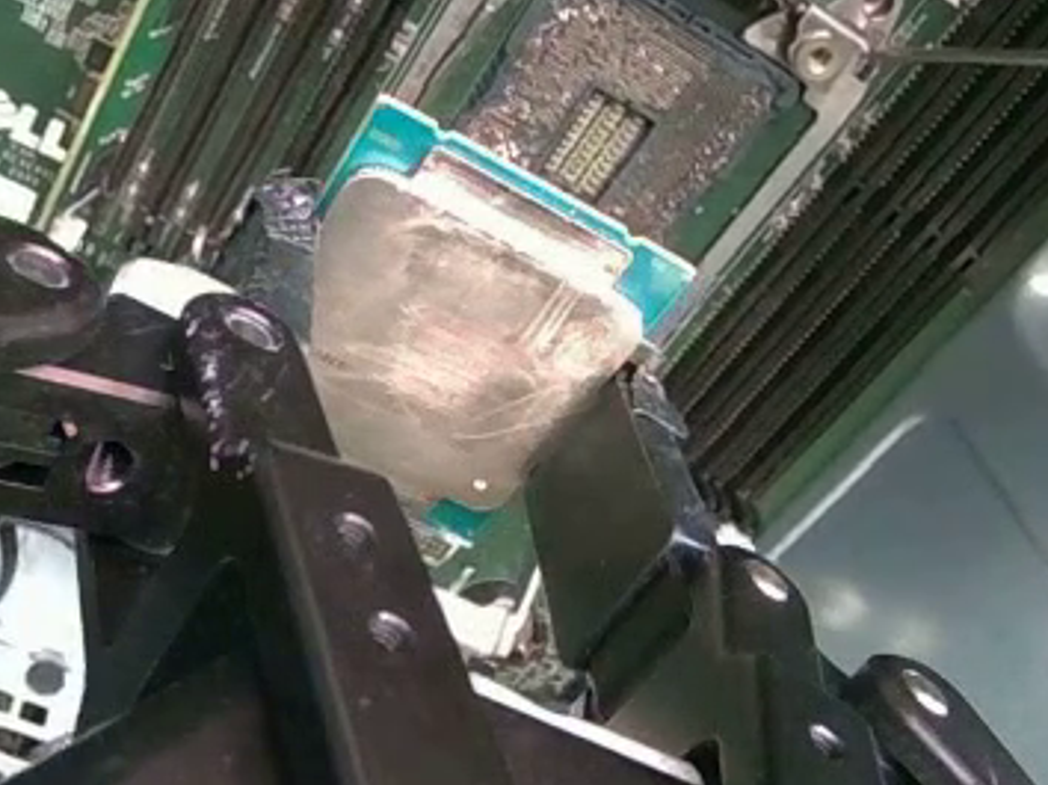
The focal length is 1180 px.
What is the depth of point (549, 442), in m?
0.155
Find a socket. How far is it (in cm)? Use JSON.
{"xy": [626, 96], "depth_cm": 21.5}
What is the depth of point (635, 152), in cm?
22.2
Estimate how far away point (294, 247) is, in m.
0.130
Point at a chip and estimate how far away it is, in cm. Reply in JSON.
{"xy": [463, 315], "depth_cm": 14.4}
